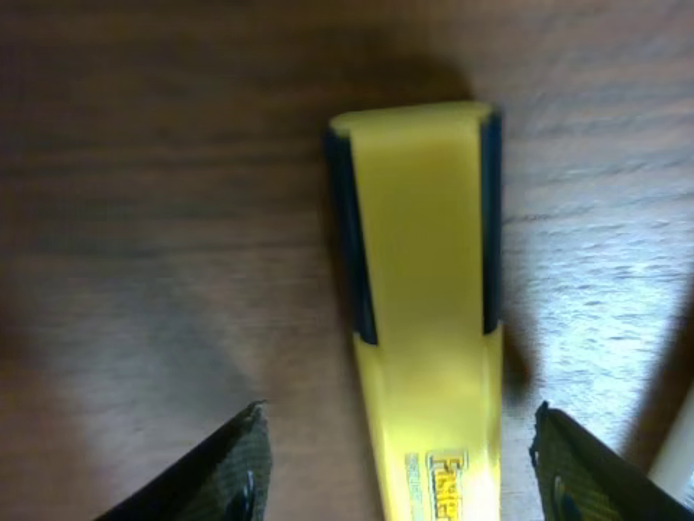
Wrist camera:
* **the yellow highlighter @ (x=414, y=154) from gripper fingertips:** 6.0 centimetres.
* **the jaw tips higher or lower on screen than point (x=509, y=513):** Higher.
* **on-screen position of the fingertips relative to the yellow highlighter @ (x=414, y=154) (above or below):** Below.
